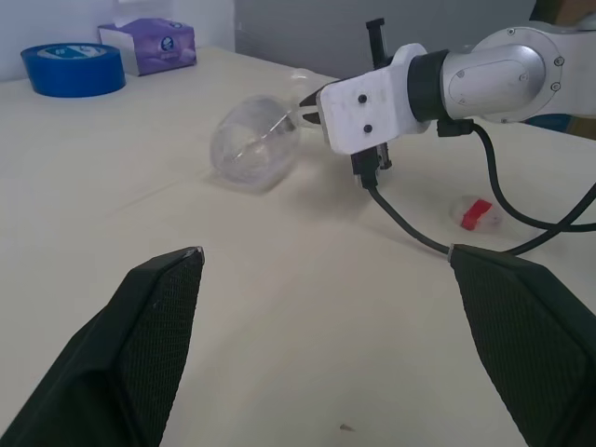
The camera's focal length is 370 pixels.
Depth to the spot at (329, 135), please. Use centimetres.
24.3 centimetres
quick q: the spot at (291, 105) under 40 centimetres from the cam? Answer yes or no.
yes
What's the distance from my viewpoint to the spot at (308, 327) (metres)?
0.211 metres
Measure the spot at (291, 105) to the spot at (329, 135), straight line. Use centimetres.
10.0 centimetres
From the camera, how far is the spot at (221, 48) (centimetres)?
75.4 centimetres
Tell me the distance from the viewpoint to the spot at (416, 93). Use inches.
9.4 inches
